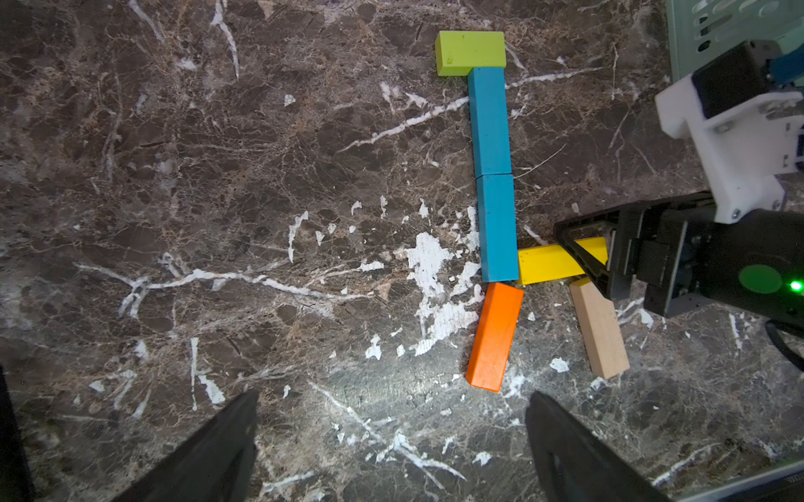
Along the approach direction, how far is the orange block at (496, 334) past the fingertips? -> 5.2 in
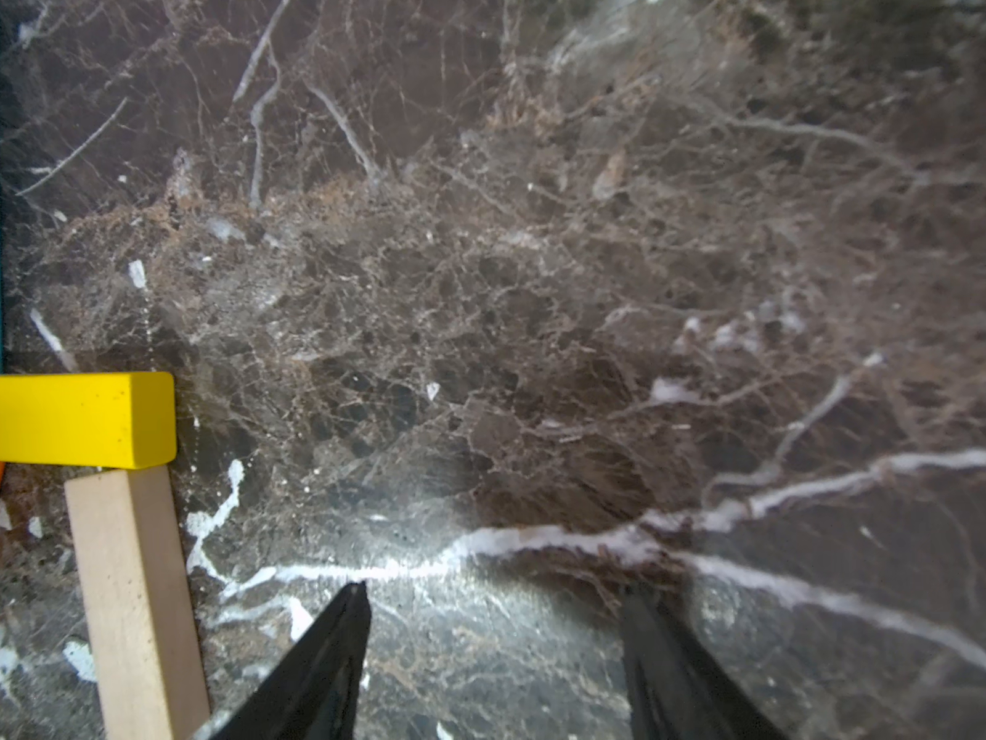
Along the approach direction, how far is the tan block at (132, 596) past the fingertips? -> 1.1 in
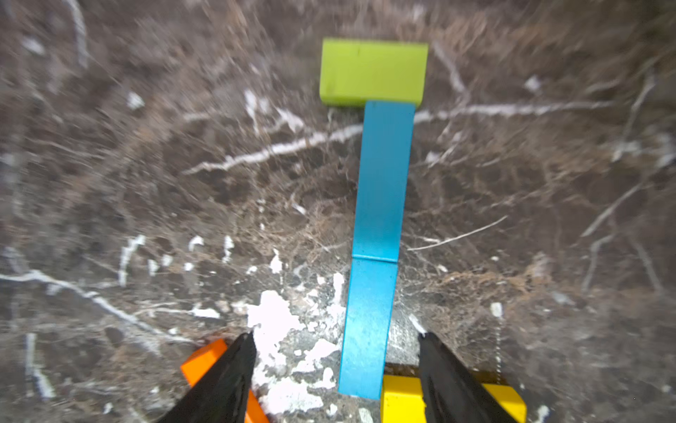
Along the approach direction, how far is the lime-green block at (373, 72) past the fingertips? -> 3.7 in
